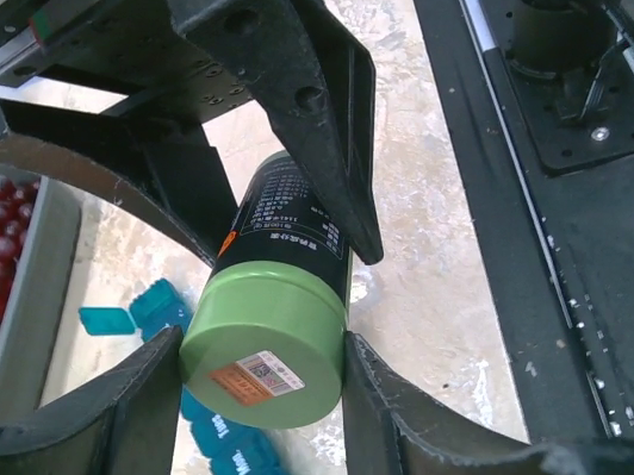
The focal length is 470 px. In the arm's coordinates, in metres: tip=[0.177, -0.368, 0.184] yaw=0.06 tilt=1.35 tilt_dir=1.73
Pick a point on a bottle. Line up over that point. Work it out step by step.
Bottle: at (267, 337)
Spot straight below the gripper: (263, 345)
Error right in the picture ~ 0.012 m
Error up in the picture ~ -0.006 m
Picture right, in the arm's axes = (cos(yaw), sin(yaw)) = (cos(0.06), sin(0.06)) = (0.998, 0.060)
Picture up, in the arm's axes = (-sin(yaw), cos(yaw)) = (-0.060, 0.998)
Move = error right * picture right + error up * picture up = 0.012 * (0.998, 0.060) + (-0.006) * (-0.060, 0.998) = (0.012, -0.005) m
Goal = tip + move = (0.177, -0.368) + (0.012, -0.005) = (0.189, -0.373) m
Length of the move = sqrt(0.012**2 + (-0.005)**2) = 0.013 m
Lined up before moving (within 0.02 m)? 0.013 < 0.02, so yes
